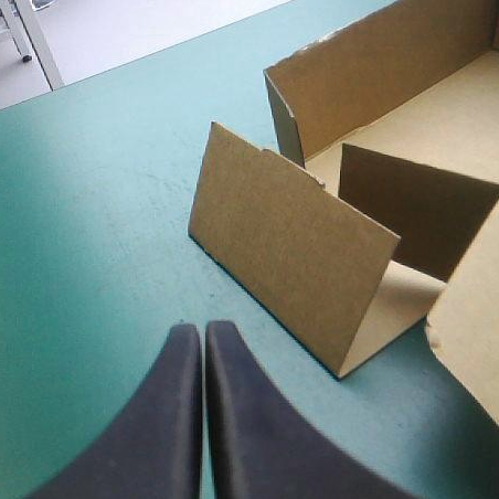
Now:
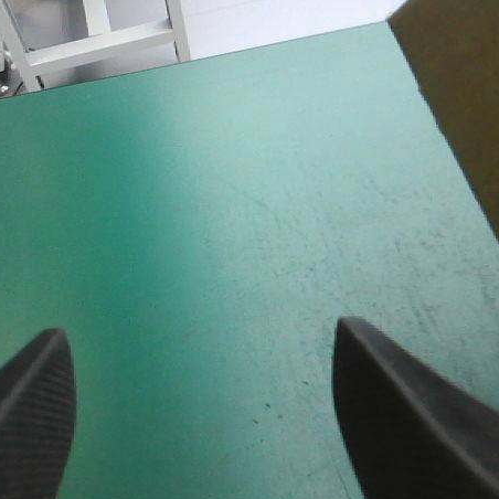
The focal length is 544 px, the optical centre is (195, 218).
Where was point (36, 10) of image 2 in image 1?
out of view
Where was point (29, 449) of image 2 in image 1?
on the gripper
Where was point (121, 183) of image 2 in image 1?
[20, 189]
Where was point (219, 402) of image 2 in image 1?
[138, 331]
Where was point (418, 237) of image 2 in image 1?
hidden
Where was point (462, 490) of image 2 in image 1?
on the gripper
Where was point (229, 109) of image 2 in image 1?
[110, 114]
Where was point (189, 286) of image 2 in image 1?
[96, 252]
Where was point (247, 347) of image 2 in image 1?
[157, 283]
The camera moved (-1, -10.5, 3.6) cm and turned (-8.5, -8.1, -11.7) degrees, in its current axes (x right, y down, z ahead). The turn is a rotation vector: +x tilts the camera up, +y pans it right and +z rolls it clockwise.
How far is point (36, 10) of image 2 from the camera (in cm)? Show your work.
In image 1: out of view, so can't triangulate
Estimated depth: about 277.3 cm
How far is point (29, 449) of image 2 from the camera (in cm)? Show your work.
In image 1: it moves with the camera, so can't triangulate
Estimated depth: about 9.3 cm
